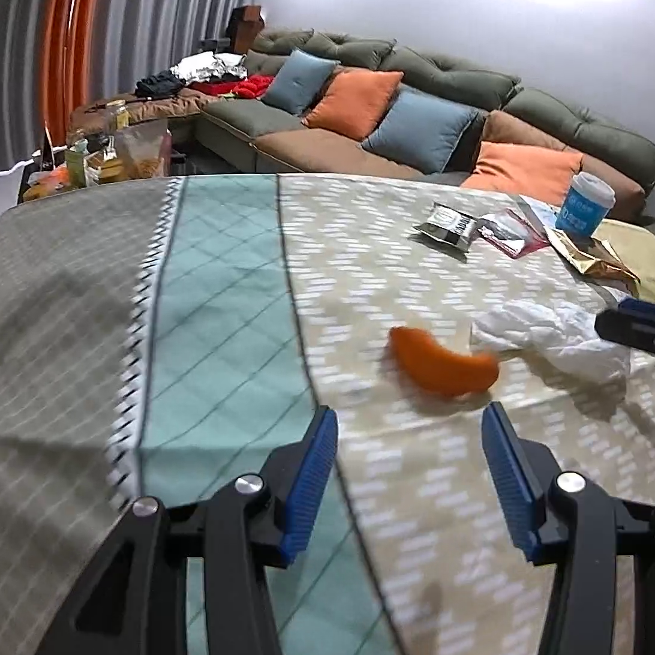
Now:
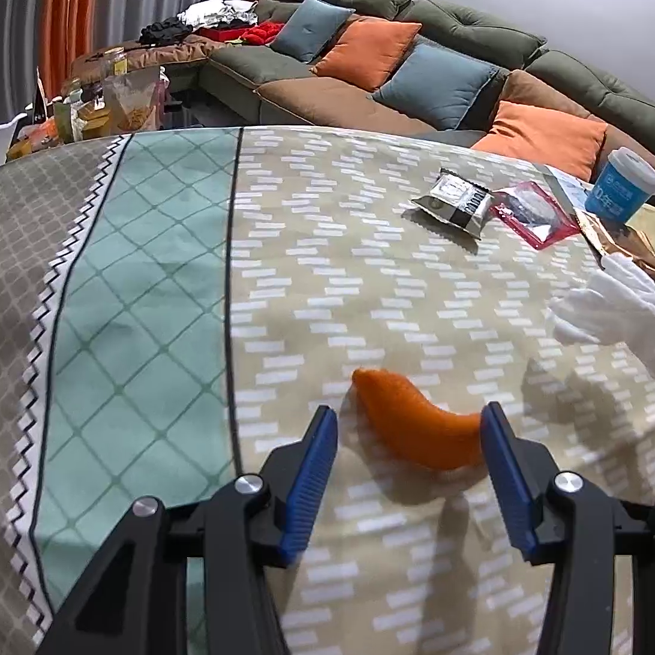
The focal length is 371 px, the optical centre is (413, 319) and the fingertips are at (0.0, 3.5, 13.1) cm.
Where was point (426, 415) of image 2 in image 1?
[442, 354]
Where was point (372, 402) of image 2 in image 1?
[404, 346]
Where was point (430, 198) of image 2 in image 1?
[428, 224]
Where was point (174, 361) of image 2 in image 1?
[257, 330]
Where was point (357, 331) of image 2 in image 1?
[386, 310]
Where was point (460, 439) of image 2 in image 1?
[467, 371]
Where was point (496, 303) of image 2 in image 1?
[484, 294]
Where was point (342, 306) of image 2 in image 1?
[373, 295]
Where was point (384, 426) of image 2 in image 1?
[413, 363]
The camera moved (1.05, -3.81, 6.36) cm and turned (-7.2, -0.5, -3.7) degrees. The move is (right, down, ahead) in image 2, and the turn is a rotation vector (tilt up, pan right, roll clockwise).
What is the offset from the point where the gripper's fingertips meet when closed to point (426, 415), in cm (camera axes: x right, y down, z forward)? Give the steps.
In image 1: (442, 354)
Lens distortion: small
Corrected for the turn = (442, 354) rotated by (7.2, 0.5, 3.7) degrees = (444, 309)
Shift in y = 309 - 415 = -106 px
Pixels from centre = 309 - 319 = -10 px
Depth = (focal length · move down - pixels from centre · move ahead) / shift = (371 · (-3.81) - (-10) · 6.36) / (-106) = (-1413.51 - (-63.6)) / (-106) = -1349.91 / (-106) = 12.7 cm
Right of the camera = (x - centre x) · depth / focal length = (426 - 413) · 12.7 / 371 = 0.4 cm
Down from the camera = (y - centre y) · depth / focal length = (415 - 319) · 12.7 / 371 = 3.3 cm
Offset = (right, down, depth) - fingertips = (0.4, 3.3, 12.7) - (0.0, 3.5, 13.1) = (0.4, -0.2, -0.4) cm
Between the fingers? yes
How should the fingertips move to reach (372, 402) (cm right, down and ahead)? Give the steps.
In image 1: (404, 346)
Lens distortion: small
Corrected for the turn = (404, 346) rotated by (7.2, 0.5, 3.7) degrees = (407, 299)
Shift in y = 299 - 402 = -103 px
Pixels from centre = 299 - 319 = -20 px
Depth = (focal length · move down - pixels from centre · move ahead) / shift = (371 · (-3.81) - (-20) · 6.36) / (-103) = (-1413.51 - (-127.2)) / (-103) = -1286.31 / (-103) = 12.5 cm
Right of the camera = (x - centre x) · depth / focal length = (372 - 413) · 12.5 / 371 = -1.4 cm
Down from the camera = (y - centre y) · depth / focal length = (402 - 319) · 12.5 / 371 = 2.8 cm
Offset = (right, down, depth) - fingertips = (-1.4, 2.8, 12.5) - (0.0, 3.5, 13.1) = (-1.4, -0.7, -0.6) cm
Between the fingers? yes
